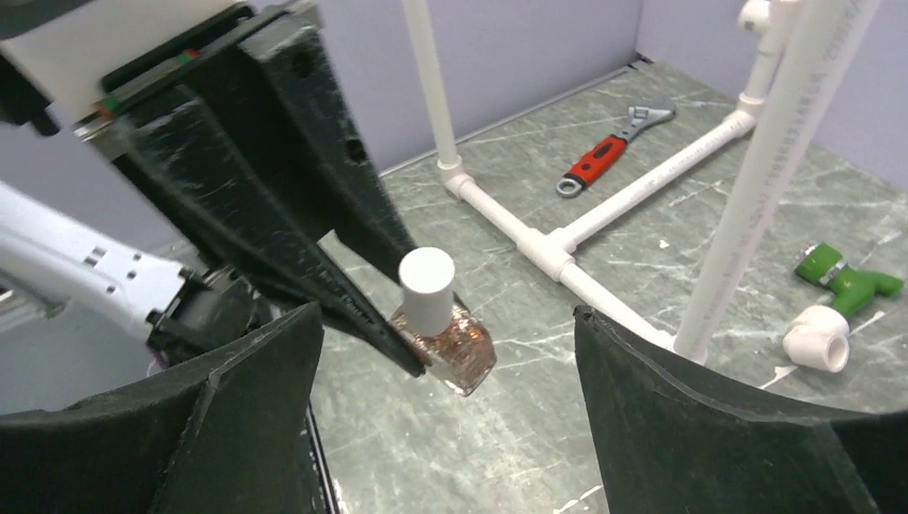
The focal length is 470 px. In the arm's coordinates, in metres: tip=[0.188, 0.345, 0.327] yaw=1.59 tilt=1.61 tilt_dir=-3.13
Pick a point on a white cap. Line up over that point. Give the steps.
White cap: pixel (426, 265)
Going straight down, the gripper lands at: (444, 313)
Gap right in the picture ≈ -0.001 m
Gap up in the picture ≈ 0.002 m
Picture right, in the arm's axes = (cos(yaw), sin(yaw)) = (cos(1.59), sin(1.59)) = (-0.019, 1.000)
Picture up, in the arm's axes = (-sin(yaw), cos(yaw)) = (-1.000, -0.019)
Move = gap right × picture right + gap up × picture up = -0.001 × (-0.019, 1.000) + 0.002 × (-1.000, -0.019) = (-0.002, -0.001) m
Goal = tip + move = (0.188, 0.345) + (-0.002, -0.001) = (0.186, 0.344) m
Distance to move = √((-0.002)² + (-0.001)²) = 0.002 m
Lined up already (within 0.02 m)? 0.002 < 0.02, so yes
